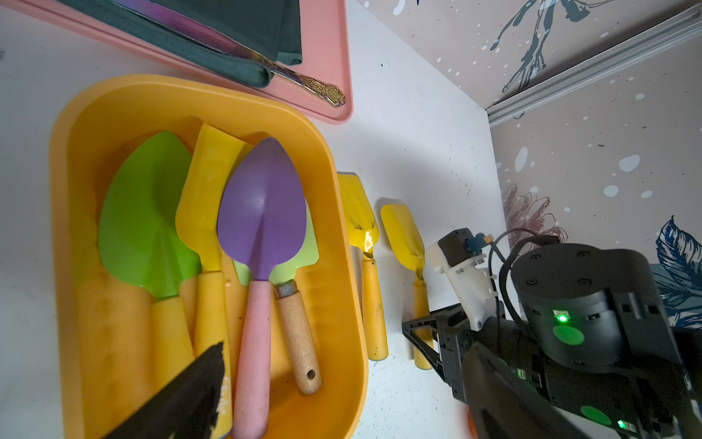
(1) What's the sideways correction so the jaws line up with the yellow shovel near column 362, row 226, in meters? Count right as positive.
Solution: +0.017
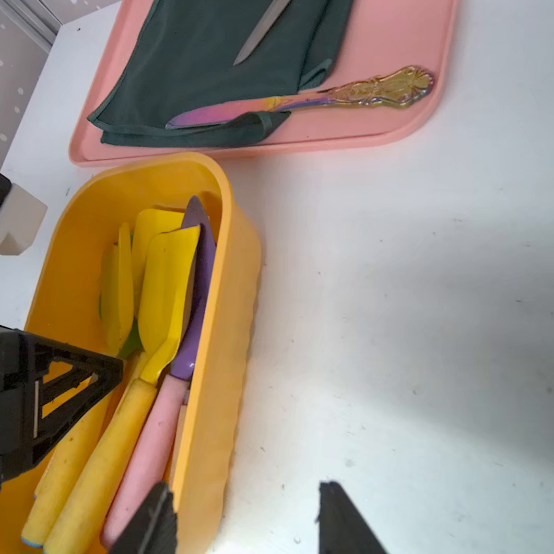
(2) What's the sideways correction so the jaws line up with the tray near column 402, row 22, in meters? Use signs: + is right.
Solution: +0.109
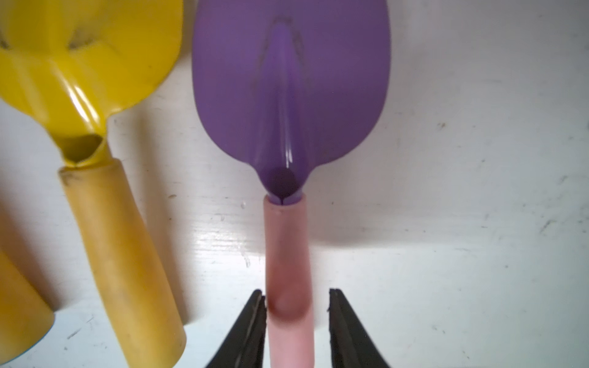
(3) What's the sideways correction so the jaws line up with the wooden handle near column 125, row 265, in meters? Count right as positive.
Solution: -0.068
